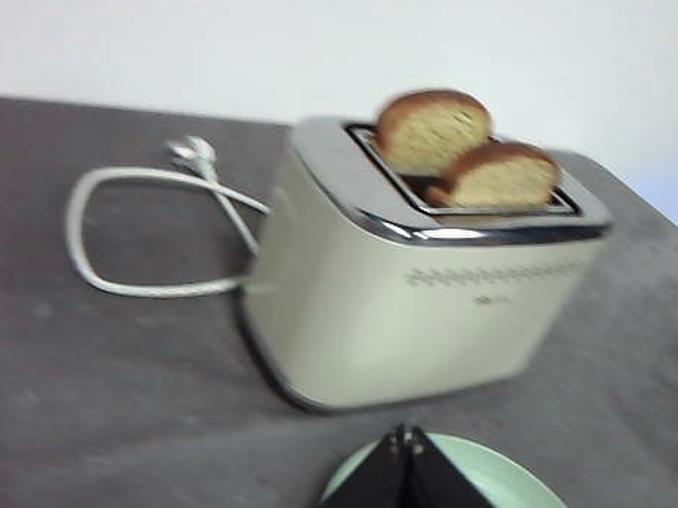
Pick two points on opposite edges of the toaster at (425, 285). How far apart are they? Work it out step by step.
Physical size ≈ 24.2 cm
Edges: (259, 247), (556, 316)
Size in the image = √((556 − 259)² + (316 − 247)²) = 305 px
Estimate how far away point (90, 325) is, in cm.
50.1
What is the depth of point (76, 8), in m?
0.683
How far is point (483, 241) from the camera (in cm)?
43.2
